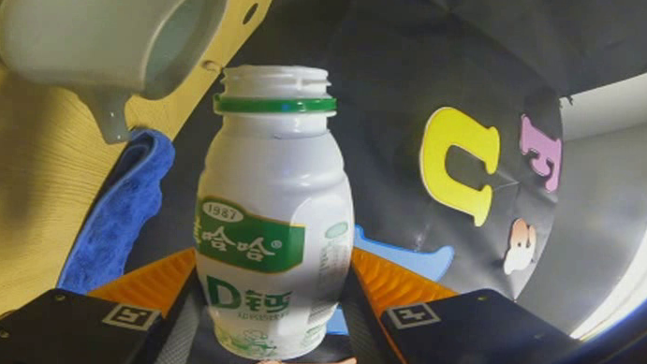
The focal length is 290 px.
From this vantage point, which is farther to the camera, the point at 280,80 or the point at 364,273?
the point at 364,273

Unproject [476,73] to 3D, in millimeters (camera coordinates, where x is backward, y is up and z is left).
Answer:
(-644, 317, -463)

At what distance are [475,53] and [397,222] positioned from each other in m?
0.569

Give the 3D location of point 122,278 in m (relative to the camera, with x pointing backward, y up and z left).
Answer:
(-0.088, -0.049, 0.079)

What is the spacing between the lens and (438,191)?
2.125ft

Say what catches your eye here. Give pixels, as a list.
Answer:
- blue cloth (120, 218)
- open teapot (111, 25)
- water bottle (273, 218)

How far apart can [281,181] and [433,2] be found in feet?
2.524

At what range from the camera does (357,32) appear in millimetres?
577

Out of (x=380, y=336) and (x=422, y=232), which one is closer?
(x=380, y=336)

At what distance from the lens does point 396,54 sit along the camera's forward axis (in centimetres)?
61.0

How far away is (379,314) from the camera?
87mm

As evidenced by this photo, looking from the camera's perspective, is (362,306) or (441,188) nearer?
(362,306)

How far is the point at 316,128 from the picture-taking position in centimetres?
9.1

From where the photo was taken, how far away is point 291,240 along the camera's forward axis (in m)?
0.089

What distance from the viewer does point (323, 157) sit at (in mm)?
93

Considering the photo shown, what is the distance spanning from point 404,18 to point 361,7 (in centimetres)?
11.4

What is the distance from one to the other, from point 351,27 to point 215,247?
0.654 m

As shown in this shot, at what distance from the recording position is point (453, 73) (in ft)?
2.090
